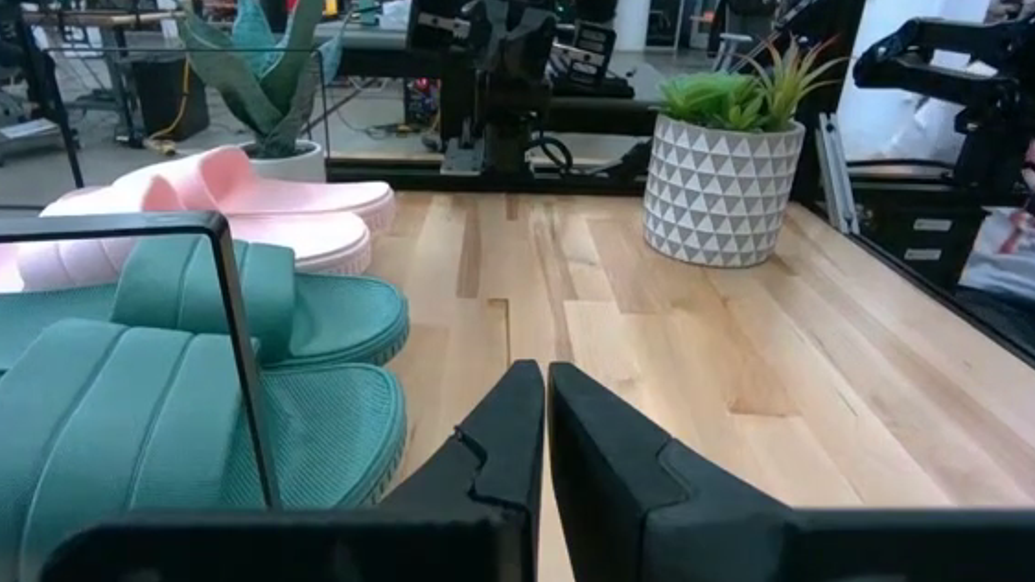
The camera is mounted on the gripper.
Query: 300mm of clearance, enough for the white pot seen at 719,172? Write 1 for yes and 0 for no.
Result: 1
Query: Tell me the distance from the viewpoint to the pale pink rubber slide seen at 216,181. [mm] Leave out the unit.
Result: 561
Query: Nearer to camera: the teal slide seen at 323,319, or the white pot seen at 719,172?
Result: teal slide
